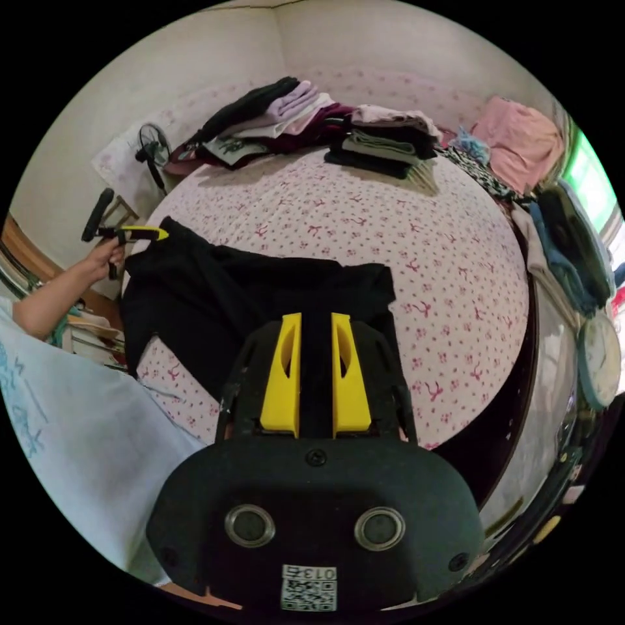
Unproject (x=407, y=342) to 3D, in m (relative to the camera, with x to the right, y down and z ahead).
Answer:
(0.133, 0.037, 0.239)

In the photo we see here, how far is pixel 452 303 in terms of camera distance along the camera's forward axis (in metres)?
0.25

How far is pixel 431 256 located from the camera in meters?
0.29

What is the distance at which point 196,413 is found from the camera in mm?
223

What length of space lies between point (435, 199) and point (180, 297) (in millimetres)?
628

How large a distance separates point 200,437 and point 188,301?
0.23m

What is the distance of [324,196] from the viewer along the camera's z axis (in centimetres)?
36.5

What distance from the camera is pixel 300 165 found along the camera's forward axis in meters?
0.44

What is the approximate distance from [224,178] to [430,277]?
2.175 ft

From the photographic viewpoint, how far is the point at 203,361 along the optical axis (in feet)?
0.81

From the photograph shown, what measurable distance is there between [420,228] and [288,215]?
0.28 m

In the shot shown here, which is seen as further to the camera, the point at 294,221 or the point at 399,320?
the point at 294,221

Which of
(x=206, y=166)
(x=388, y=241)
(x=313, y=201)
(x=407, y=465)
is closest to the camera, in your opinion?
(x=407, y=465)

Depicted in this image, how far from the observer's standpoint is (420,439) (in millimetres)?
190

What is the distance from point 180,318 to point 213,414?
177mm

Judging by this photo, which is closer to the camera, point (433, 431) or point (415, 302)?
point (433, 431)

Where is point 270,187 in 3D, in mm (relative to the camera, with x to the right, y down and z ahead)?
(-114, -337, 400)

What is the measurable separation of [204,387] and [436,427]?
34.5 centimetres

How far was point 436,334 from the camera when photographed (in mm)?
237

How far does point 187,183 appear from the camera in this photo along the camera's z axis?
0.51 meters

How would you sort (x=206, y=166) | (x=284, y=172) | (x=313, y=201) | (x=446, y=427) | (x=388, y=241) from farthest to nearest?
(x=206, y=166) > (x=284, y=172) > (x=313, y=201) > (x=388, y=241) > (x=446, y=427)

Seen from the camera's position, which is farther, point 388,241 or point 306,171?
point 306,171

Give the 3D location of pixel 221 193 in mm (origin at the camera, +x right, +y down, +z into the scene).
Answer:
(-275, -366, 426)
